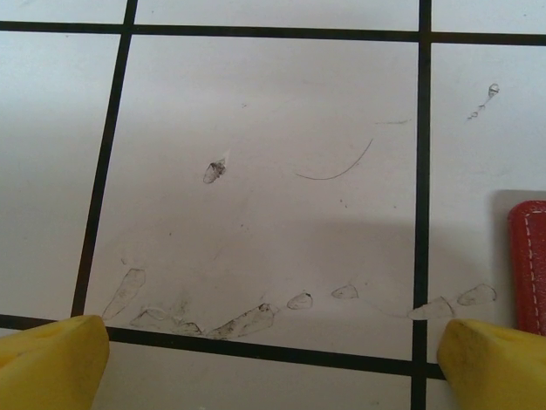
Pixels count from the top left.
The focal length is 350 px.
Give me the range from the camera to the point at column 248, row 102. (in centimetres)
About 11 cm from the camera.
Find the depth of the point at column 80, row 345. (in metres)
It's roughly 0.08 m from the lens.
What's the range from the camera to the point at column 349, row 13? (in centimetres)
About 11 cm.
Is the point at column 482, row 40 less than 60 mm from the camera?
no
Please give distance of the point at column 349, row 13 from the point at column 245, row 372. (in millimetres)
That's roughly 116 mm.
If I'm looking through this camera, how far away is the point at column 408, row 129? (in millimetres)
Estimated at 105 mm.
